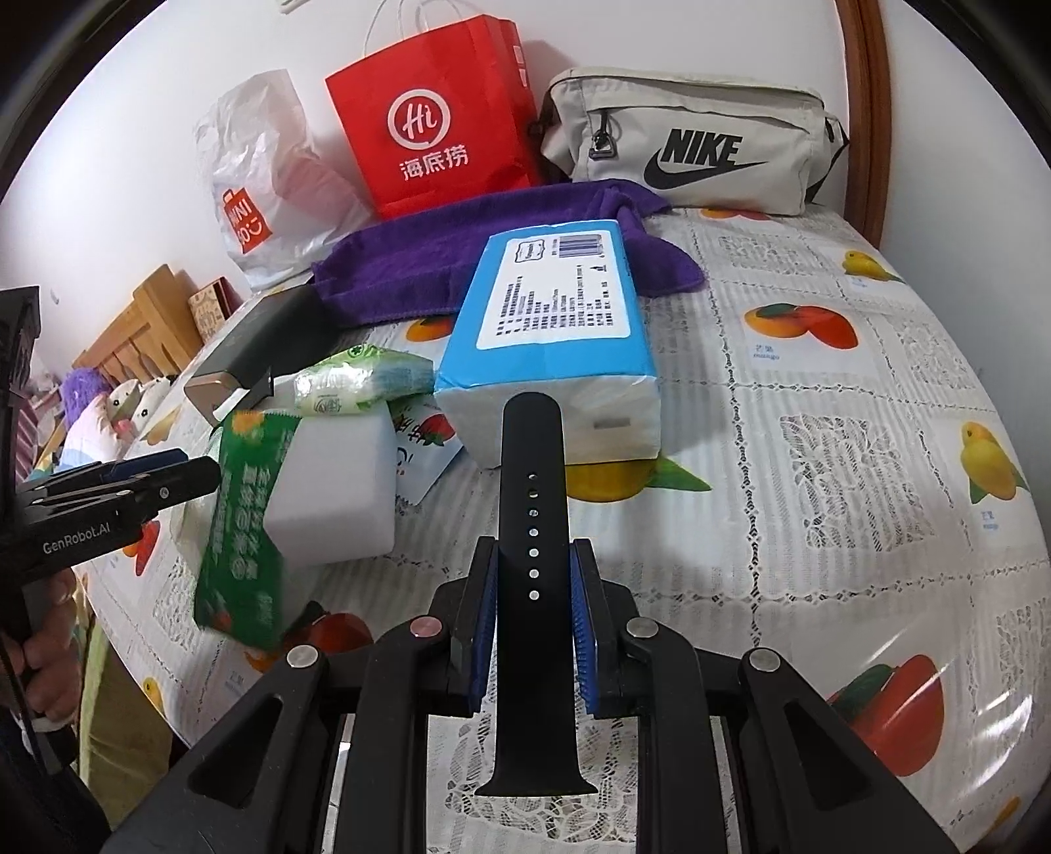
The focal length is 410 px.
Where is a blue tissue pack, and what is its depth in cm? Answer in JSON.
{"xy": [549, 318], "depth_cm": 16.7}
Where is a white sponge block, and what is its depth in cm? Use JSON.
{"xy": [330, 511], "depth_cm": 14.0}
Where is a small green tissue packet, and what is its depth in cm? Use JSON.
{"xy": [238, 585], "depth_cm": 14.2}
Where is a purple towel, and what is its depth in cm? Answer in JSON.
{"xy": [425, 259], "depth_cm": 38.9}
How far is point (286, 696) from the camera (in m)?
0.051
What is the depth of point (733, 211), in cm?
36.6
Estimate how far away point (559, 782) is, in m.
0.070
